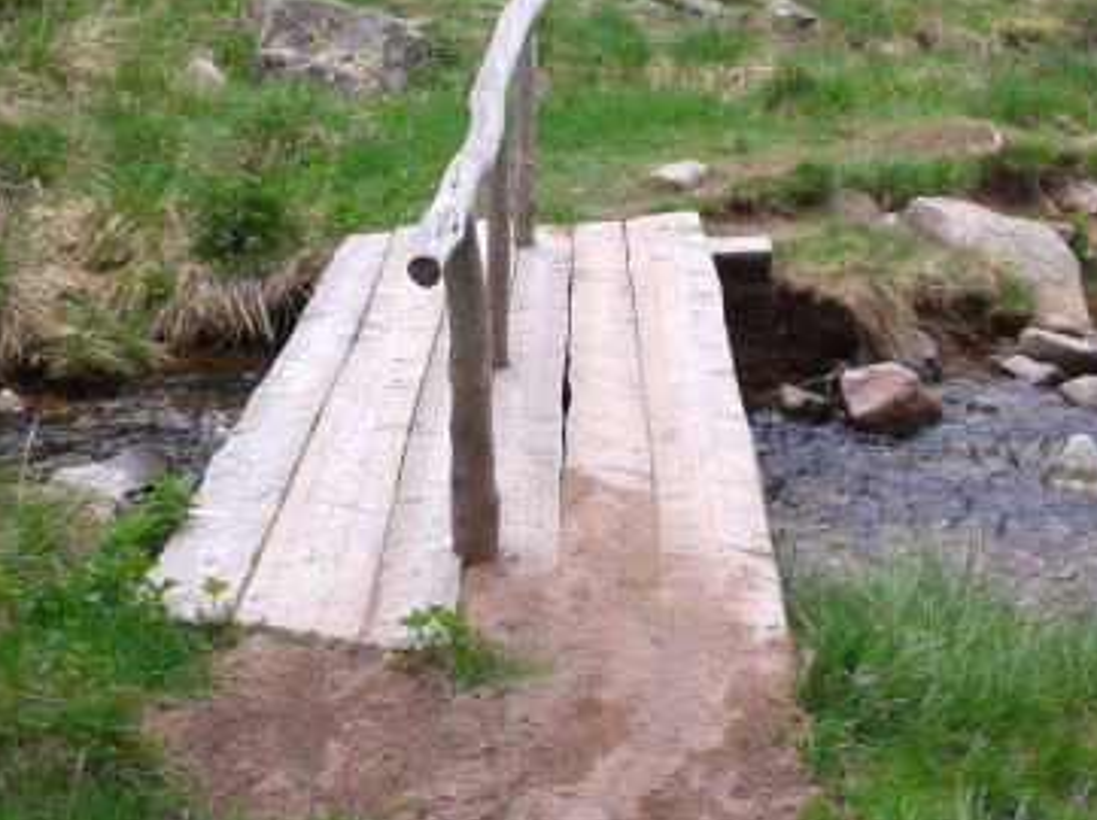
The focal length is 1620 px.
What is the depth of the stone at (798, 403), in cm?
812.5
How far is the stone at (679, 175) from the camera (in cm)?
1053.1
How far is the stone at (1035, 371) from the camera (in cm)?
865.6
